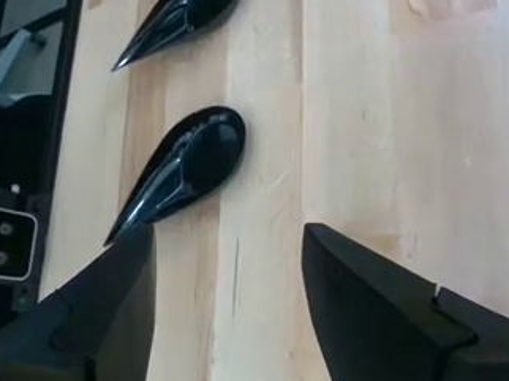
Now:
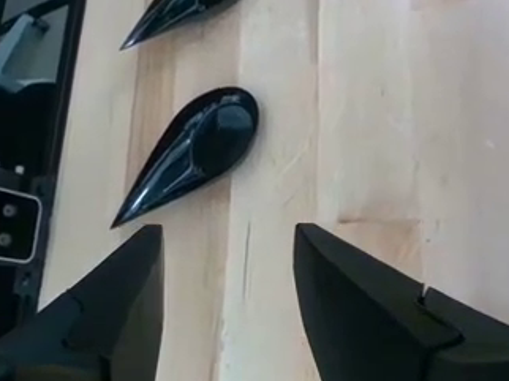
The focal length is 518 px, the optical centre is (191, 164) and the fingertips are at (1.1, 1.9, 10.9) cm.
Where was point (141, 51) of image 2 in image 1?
[132, 72]
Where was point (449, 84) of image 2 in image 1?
[427, 104]
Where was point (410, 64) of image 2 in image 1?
[389, 85]
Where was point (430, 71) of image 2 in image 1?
[409, 92]
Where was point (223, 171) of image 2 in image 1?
[212, 189]
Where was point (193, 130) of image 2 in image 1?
[183, 149]
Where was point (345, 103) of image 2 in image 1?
[328, 124]
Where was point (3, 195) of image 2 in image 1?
out of view
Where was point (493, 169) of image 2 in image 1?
[470, 187]
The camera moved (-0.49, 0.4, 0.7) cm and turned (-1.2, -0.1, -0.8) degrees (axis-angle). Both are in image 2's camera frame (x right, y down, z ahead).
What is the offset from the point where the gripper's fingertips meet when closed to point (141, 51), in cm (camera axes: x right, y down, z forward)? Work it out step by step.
In image 1: (132, 72)
Lens distortion: small
Corrected for the turn = (132, 72) rotated by (1.2, 0.1, 0.8) degrees = (134, 60)
Parallax in y = 60 − 51 = 9 px, too small to triangulate
Depth ≈ 33.3 cm
Right of the camera = (x − centre x) × depth ÷ focal length = (141 − 191) × 33.3 ÷ 518 = -3.2 cm
Down from the camera = (y − centre y) × depth ÷ focal length = (51 − 164) × 33.3 ÷ 518 = -7.3 cm
Offset = (right, down, depth) − fingertips = (-3.2, -7.3, 33.3) − (1.1, 1.9, 10.9) = (-4.3, -9.2, 22.4) cm
If I closed now, would that point be between the fingertips? no
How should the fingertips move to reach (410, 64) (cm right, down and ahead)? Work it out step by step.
In image 1: (389, 85)
Lens distortion: small
Corrected for the turn = (389, 85) rotated by (1.2, 0.1, 0.8) degrees = (392, 77)
Parallax in x = 392 − 410 = -18 px
Pixels from centre = 392 − 191 = 201 px
Depth = (focal length × move right − pixels from centre × move ahead) ÷ parallax = (518 × (-0.49) − 201 × 0.7) ÷ (-18) = (-253.82 − 140.7) ÷ (-18) = -394.52 ÷ (-18) = 21.9 cm
Right of the camera = (x − centre x) × depth ÷ focal length = (410 − 191) × 21.9 ÷ 518 = 9.3 cm
Down from the camera = (y − centre y) × depth ÷ focal length = (64 − 164) × 21.9 ÷ 518 = -4.2 cm
Offset = (right, down, depth) − fingertips = (9.3, -4.2, 21.9) − (1.1, 1.9, 10.9) = (8.2, -6.1, 11.0) cm
If I closed now, would that point be between the fingertips? no
